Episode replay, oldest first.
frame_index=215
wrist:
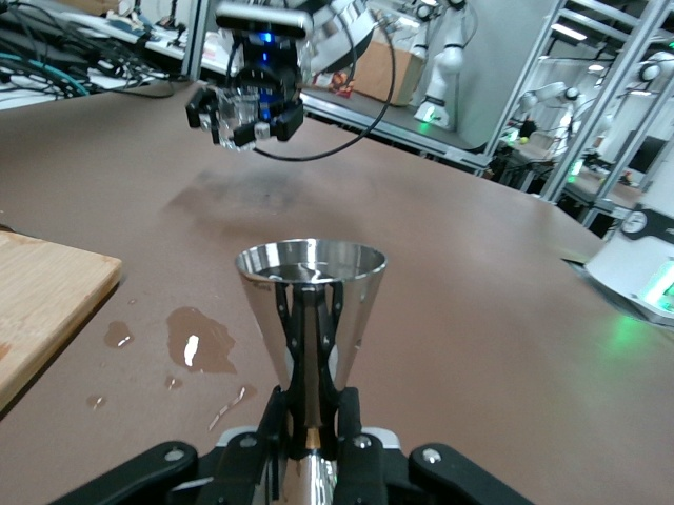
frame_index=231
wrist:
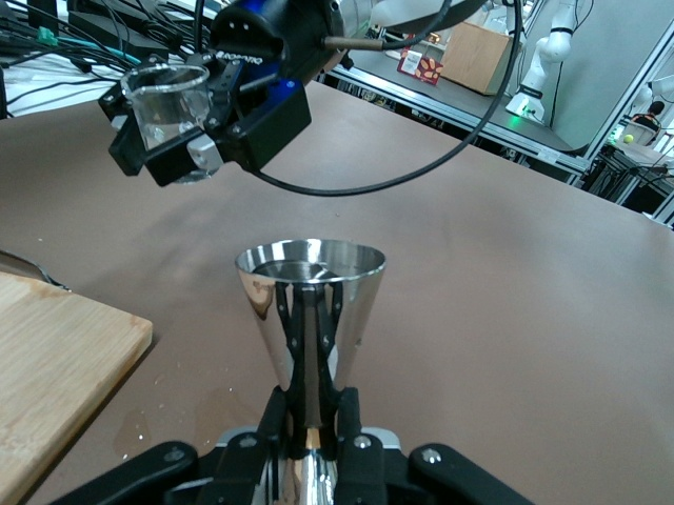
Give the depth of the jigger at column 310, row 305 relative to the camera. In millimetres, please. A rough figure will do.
110 mm.
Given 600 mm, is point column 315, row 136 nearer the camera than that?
No.
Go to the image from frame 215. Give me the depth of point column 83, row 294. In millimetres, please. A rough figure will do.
272 mm.
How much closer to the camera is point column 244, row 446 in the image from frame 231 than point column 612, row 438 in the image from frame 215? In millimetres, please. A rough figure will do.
233 mm.
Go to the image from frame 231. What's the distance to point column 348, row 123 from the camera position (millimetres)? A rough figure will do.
924 mm.
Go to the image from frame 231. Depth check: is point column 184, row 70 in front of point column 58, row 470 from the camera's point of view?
No.
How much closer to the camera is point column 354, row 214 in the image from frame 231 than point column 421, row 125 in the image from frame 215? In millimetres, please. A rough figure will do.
1795 mm.
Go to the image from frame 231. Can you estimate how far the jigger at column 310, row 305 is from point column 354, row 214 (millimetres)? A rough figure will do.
431 mm.
